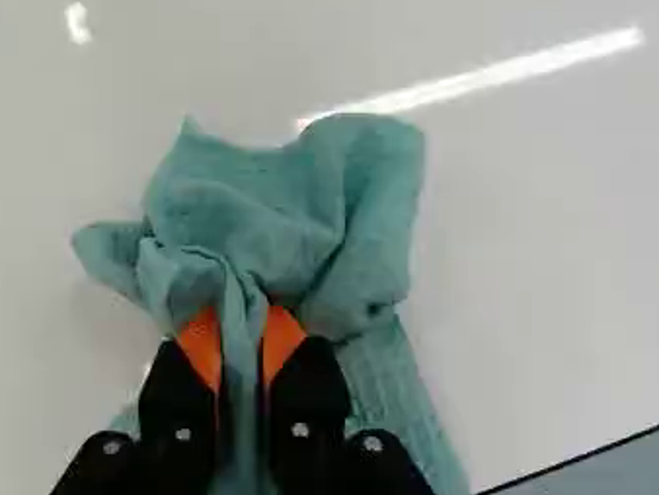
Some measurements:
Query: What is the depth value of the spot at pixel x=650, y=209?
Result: Close to 25.6 centimeters.
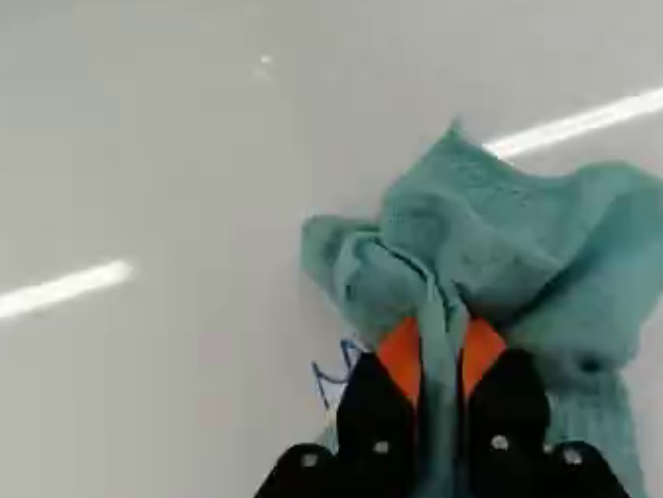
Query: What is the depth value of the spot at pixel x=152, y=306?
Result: Close to 24.1 centimeters.
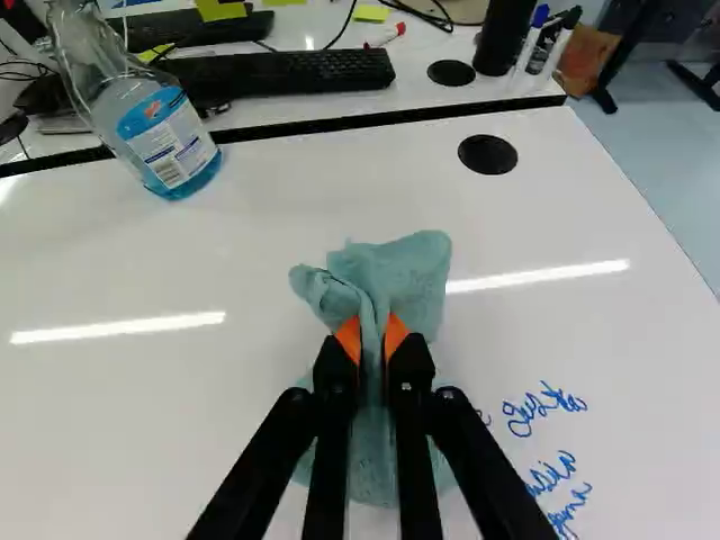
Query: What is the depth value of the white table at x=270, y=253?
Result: Close to 33.3 centimeters.
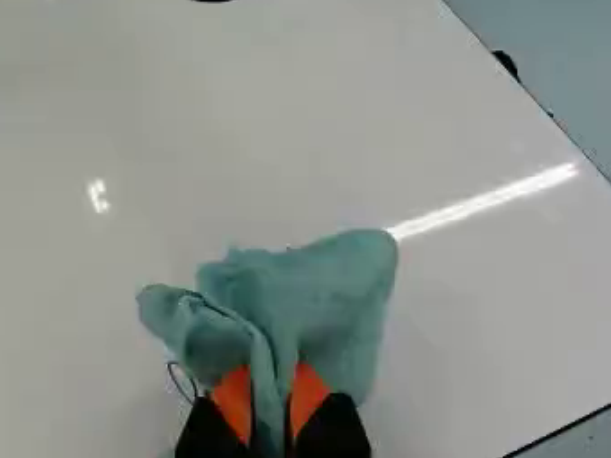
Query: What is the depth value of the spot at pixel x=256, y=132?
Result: Close to 37.2 centimeters.
